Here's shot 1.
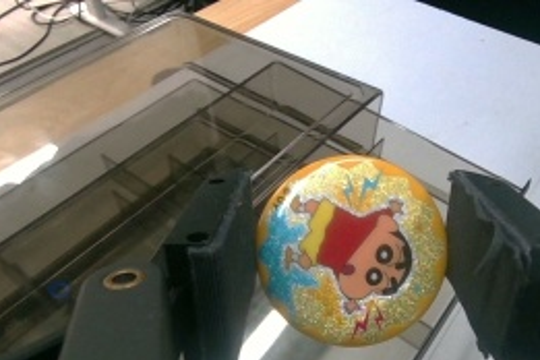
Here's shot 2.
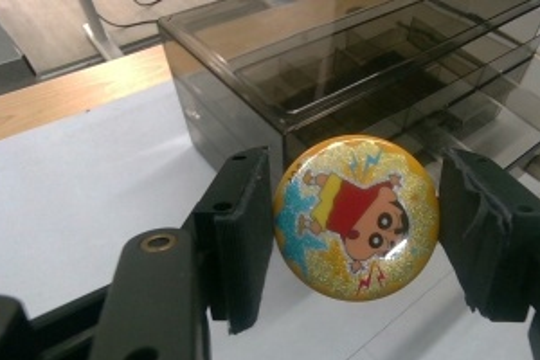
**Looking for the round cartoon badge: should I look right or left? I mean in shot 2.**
Right

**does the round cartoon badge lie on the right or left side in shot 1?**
Right

